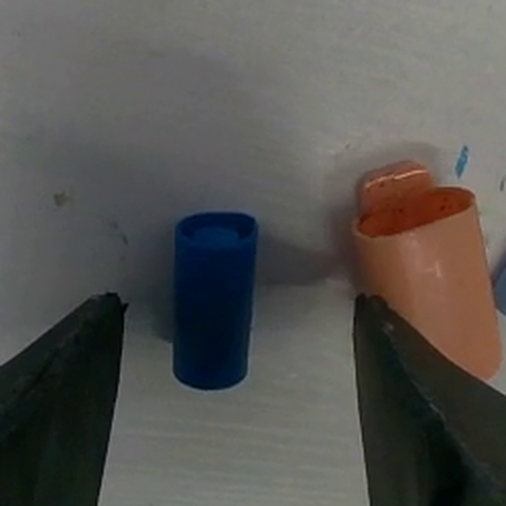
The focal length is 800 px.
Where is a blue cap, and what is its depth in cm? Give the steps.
Position in the image: (216, 242)
Edges: (211, 389), (217, 212)
Size in the image = √((217 − 211)² + (389 − 212)²) = 177 px
Actual size ≈ 3.4 cm
Distance = focal length × actual size / size in the image = 800 × 3.4 / 177 = 15.4 cm
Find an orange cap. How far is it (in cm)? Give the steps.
Position in the image: (419, 240)
Edges: (367, 286), (486, 262)
Size in the image = √((486 − 367)² + (286 − 262)²) = 121 px
Actual size ≈ 2.3 cm
Distance = focal length × actual size / size in the image = 800 × 2.3 / 121 = 15.2 cm
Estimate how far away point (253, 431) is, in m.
0.171
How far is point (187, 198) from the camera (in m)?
0.149
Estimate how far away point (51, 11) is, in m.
0.133
